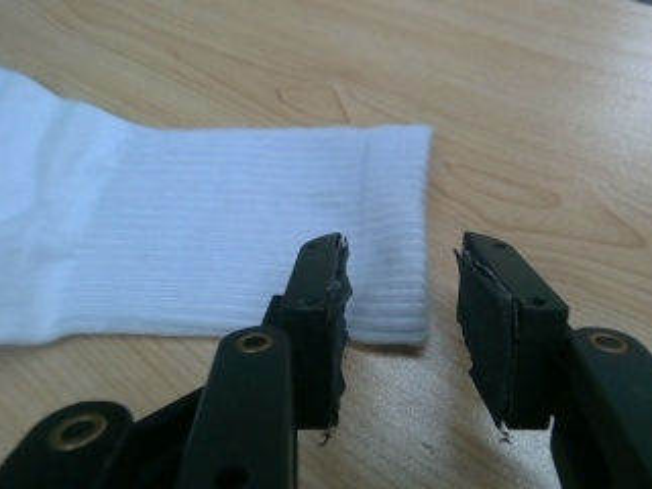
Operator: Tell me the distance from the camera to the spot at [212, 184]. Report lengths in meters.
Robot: 0.149
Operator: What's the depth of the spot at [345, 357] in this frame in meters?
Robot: 0.117
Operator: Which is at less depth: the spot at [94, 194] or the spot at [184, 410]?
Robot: spot at [184, 410]
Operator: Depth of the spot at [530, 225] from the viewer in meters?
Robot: 0.127
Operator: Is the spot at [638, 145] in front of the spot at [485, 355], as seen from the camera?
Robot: nope
